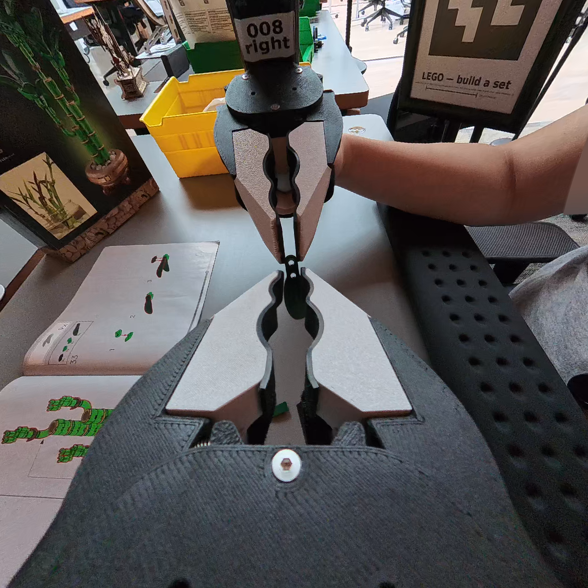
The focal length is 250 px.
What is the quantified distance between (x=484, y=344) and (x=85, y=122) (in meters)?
0.527

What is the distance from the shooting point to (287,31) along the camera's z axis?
16.7 centimetres

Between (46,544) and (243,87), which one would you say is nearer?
(46,544)

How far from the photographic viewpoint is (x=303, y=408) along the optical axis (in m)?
0.218

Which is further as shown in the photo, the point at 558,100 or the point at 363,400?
the point at 558,100

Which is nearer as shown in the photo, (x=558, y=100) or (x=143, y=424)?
(x=143, y=424)

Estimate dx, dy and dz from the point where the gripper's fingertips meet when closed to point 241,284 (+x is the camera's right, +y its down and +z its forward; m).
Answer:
(-0.066, 0.003, 0.157)

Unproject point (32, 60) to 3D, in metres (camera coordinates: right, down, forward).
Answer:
(-0.283, -0.252, 0.266)

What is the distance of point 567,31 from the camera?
0.324 m

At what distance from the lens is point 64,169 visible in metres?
0.315

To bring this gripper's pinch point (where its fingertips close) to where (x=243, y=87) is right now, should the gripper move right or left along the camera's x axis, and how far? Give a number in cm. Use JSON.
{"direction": "left", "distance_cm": 3.7}

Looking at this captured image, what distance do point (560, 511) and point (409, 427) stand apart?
7.75 inches

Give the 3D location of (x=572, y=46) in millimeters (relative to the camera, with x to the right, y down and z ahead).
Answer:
(1674, -1489, 1484)

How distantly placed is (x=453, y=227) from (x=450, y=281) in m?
0.090

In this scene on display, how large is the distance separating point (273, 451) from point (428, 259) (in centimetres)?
28.5

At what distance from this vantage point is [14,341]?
0.284m

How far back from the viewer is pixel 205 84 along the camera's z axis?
1.644 feet

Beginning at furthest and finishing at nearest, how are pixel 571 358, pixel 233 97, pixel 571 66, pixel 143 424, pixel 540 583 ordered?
pixel 571 66, pixel 571 358, pixel 233 97, pixel 143 424, pixel 540 583

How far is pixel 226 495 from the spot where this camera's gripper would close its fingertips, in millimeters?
119

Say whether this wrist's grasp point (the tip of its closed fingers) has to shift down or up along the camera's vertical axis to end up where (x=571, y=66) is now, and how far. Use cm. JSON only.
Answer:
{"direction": "up", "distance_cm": 227.8}

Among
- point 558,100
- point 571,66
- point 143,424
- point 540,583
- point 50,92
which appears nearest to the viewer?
point 540,583

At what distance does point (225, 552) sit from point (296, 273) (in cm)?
12.1

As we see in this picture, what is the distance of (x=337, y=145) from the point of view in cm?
16.4

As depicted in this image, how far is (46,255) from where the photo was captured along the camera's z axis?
368 millimetres

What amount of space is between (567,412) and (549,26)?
49.5 centimetres

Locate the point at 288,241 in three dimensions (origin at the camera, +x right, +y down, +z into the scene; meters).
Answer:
(-0.007, -0.075, 0.349)

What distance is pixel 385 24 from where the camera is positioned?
394.6 cm
